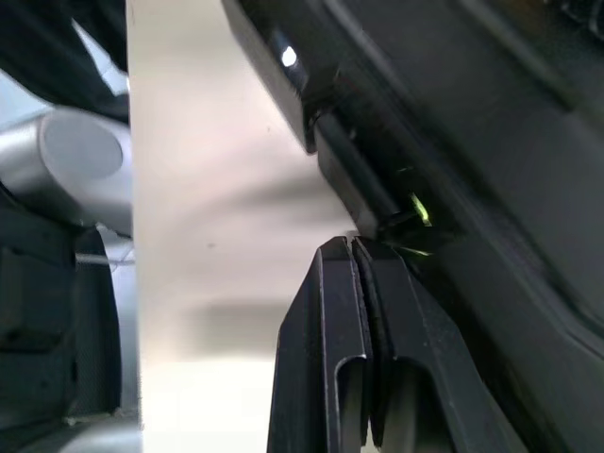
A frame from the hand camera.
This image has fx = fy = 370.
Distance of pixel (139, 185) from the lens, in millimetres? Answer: 128 mm.
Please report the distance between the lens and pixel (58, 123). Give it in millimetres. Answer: 287 mm.
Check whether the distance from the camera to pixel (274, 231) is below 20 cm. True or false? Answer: True.
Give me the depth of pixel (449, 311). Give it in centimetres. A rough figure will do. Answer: 8 cm.
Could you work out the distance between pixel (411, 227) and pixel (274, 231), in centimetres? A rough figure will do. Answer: 5 cm.
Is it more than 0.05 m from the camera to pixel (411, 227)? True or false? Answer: True.
